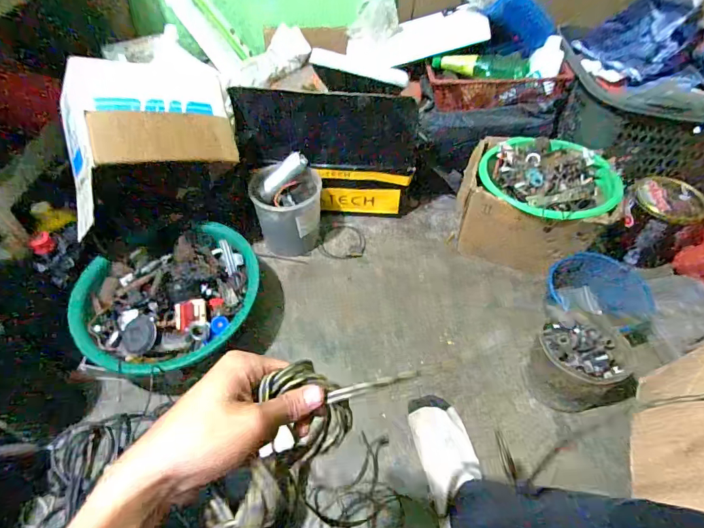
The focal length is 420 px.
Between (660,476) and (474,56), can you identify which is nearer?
(660,476)

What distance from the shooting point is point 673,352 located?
0.839 m

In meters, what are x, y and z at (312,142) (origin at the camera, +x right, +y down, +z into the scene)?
(-0.100, -0.301, 1.026)

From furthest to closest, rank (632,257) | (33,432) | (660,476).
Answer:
(632,257)
(33,432)
(660,476)

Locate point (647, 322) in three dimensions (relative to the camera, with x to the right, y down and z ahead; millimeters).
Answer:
(587, 117, 864)

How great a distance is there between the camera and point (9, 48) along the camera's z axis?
0.745 meters

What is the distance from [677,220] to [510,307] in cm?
40.7

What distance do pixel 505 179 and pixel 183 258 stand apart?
0.706 metres

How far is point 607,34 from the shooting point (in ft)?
3.883

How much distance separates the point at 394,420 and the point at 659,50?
109.7 centimetres

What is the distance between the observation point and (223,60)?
1070mm

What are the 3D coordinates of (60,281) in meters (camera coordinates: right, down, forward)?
(-0.574, 0.034, 0.791)

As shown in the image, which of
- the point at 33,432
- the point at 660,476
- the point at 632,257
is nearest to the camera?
the point at 660,476

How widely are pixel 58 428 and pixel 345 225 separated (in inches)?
29.90

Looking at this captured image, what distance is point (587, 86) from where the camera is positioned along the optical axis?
0.957 m

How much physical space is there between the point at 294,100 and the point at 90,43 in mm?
490

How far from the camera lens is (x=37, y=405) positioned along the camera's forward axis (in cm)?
72.6

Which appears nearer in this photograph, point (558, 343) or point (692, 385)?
point (692, 385)

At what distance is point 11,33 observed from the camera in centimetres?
74.4

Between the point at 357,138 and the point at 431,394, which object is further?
the point at 357,138

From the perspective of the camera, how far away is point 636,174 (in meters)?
0.993

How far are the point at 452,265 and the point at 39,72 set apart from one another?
992mm

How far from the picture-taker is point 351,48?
1061 mm
